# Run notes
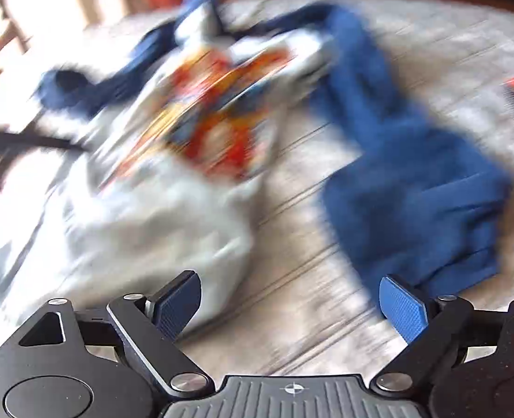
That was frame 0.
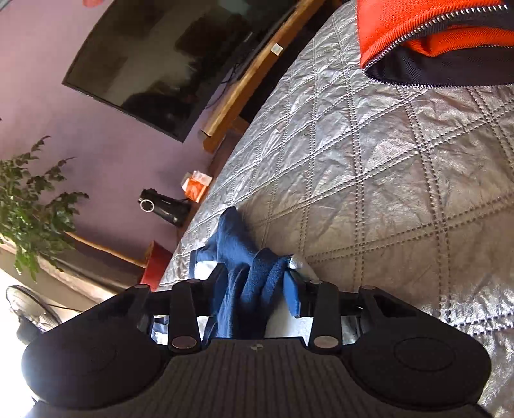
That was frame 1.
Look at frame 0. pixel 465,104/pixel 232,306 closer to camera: Pixel 232,306.
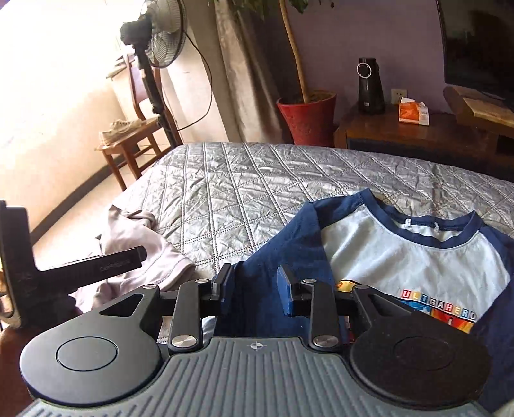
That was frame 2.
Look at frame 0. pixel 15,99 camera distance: 19 inches.
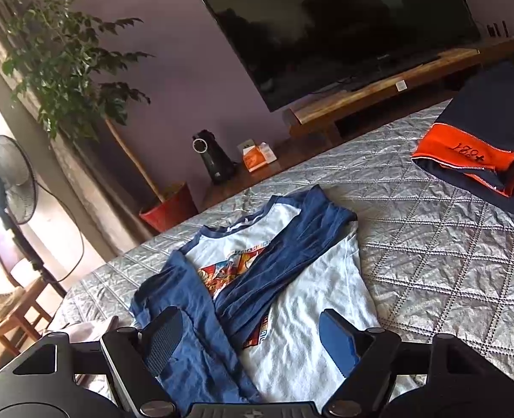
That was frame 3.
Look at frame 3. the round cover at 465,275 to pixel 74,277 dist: 62 inches.
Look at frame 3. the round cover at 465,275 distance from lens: 10 inches.
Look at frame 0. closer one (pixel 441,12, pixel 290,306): Pixel 290,306.
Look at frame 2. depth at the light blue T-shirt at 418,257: 9 inches.
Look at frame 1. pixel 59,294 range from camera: 34 inches.
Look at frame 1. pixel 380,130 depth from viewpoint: 6 inches.
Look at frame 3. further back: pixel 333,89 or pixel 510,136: Pixel 333,89.
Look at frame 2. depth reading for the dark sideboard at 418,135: 26 inches.
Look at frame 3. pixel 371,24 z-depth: 41 inches.
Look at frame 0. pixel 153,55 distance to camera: 18 inches.
